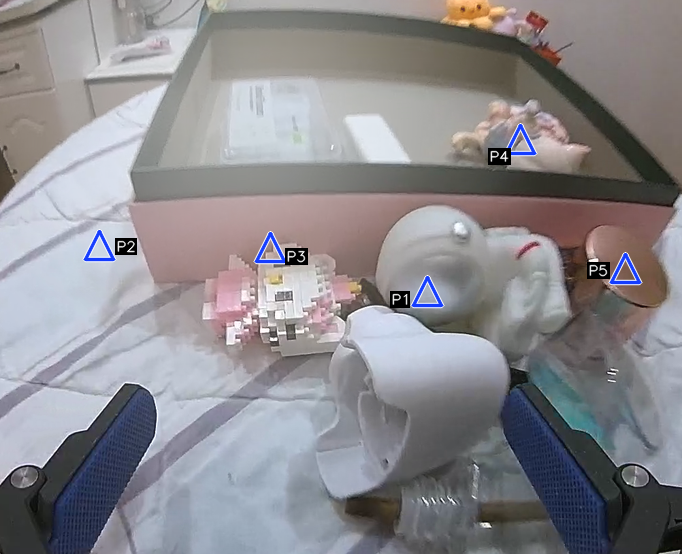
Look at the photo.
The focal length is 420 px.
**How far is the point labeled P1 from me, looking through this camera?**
Depth: 0.140 m.

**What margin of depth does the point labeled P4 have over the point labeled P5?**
0.075 m behind.

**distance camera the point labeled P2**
Maybe 0.178 m.

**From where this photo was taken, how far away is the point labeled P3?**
The depth is 0.166 m.

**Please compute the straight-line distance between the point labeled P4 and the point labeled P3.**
It comes to 0.156 m.

